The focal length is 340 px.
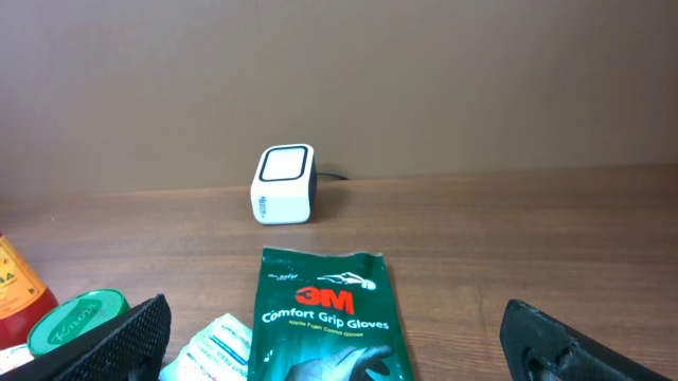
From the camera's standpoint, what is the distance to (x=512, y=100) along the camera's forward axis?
541 mm

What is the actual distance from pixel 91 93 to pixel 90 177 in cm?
19.5

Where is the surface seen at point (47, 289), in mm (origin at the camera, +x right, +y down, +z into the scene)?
(-311, 108, 366)

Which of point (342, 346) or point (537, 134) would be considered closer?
point (342, 346)

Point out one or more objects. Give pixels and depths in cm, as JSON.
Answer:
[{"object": "plain tan wall", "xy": [477, 74], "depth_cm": 53.3}]

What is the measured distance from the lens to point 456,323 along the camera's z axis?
0.315m

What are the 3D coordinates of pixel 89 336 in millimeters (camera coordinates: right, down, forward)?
(-50, 30, 69)

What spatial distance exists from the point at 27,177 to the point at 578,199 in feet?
3.554

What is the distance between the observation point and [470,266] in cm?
38.5

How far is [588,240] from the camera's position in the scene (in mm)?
397

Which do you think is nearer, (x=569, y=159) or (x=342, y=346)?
(x=342, y=346)

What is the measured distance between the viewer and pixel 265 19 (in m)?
0.545

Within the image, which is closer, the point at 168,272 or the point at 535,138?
the point at 168,272

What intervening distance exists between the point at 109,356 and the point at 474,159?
1.980 ft

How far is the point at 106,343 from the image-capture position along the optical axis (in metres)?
0.069

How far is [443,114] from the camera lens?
0.569 metres

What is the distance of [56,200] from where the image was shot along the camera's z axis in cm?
75.1

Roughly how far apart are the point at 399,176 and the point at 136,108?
515mm
